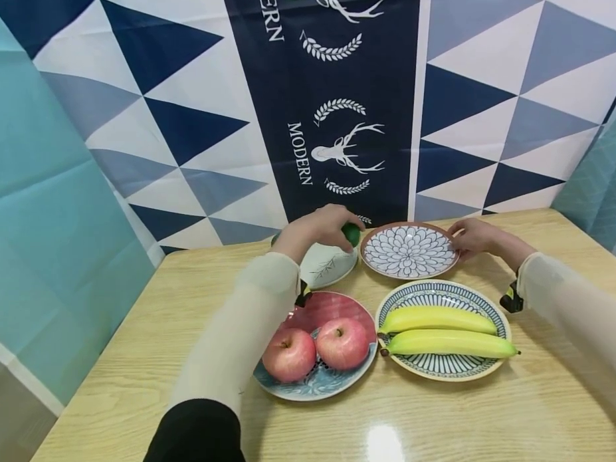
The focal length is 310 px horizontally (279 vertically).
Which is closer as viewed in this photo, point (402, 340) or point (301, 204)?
point (402, 340)

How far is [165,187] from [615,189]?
971mm

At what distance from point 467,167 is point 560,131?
7.01 inches

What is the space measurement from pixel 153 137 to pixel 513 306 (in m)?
0.727

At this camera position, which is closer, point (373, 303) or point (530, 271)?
point (530, 271)

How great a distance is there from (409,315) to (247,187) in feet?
1.507

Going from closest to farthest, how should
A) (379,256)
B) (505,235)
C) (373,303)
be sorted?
(505,235) < (373,303) < (379,256)

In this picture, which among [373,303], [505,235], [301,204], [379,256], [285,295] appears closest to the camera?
[285,295]

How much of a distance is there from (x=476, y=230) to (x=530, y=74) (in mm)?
313

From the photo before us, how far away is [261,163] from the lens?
689mm

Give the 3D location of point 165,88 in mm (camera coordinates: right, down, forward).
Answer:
(-248, -278, 580)

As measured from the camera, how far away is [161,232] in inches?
32.74

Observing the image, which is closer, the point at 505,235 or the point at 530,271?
the point at 530,271

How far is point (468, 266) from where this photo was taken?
607 millimetres

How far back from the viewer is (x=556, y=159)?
61.3 cm

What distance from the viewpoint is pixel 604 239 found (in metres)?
0.675

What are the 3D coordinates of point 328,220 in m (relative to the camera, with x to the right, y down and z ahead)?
(0.034, -0.020, 0.513)

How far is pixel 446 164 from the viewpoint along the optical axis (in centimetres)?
66.1

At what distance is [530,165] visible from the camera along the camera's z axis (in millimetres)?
625

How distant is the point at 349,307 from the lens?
0.562 meters

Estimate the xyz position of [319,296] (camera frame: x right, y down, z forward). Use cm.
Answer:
(2.3, 13.8, 60.4)

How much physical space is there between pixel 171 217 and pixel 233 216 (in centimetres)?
14.4

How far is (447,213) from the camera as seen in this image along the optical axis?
0.769 metres
